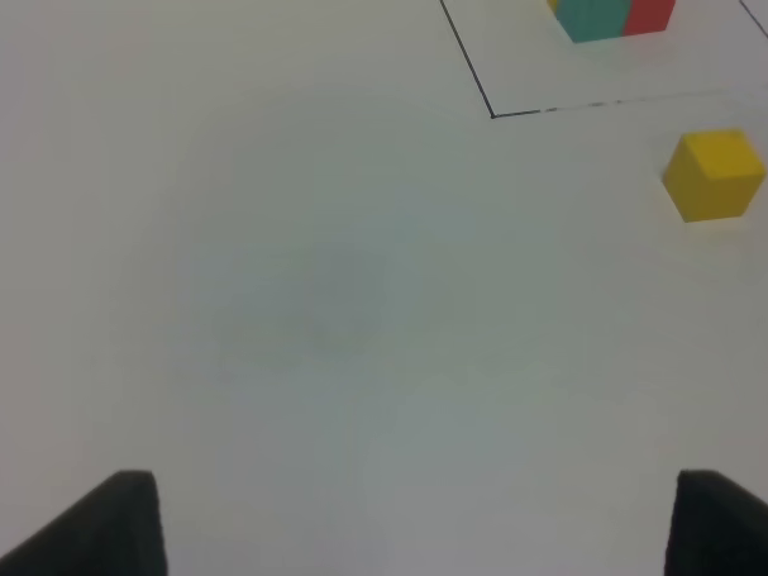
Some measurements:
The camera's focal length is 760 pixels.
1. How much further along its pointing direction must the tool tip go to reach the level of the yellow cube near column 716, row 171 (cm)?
I'd say 35.1cm.
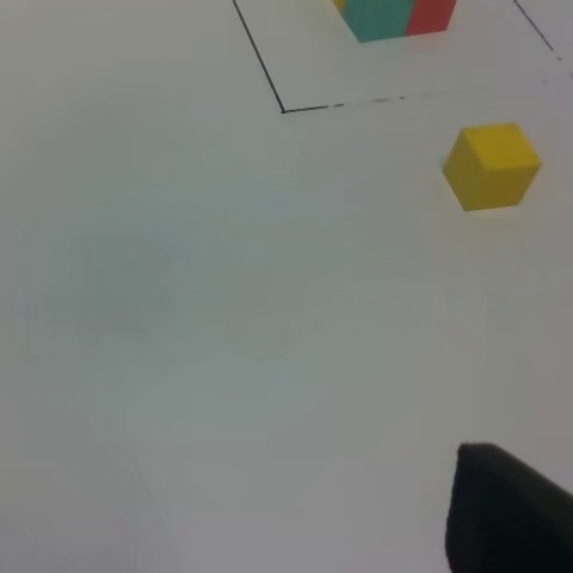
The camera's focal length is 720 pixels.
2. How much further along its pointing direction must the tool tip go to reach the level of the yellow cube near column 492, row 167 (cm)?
I'd say 34.9cm.
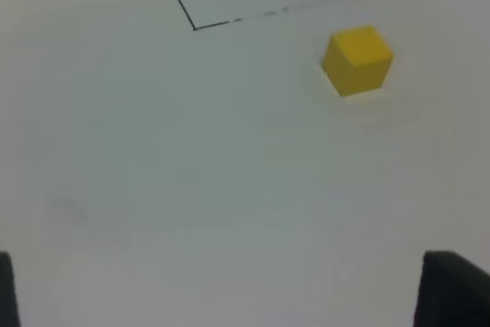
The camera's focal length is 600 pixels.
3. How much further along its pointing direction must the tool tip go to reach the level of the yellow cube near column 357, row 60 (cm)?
I'd say 37.1cm.
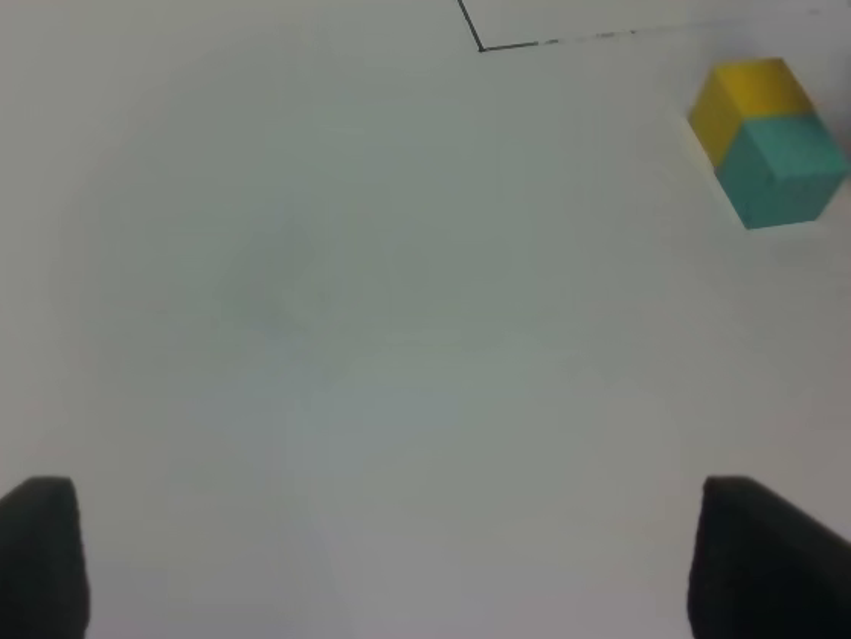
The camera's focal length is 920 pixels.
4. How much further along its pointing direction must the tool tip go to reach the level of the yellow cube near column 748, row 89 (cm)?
I'd say 36.7cm.
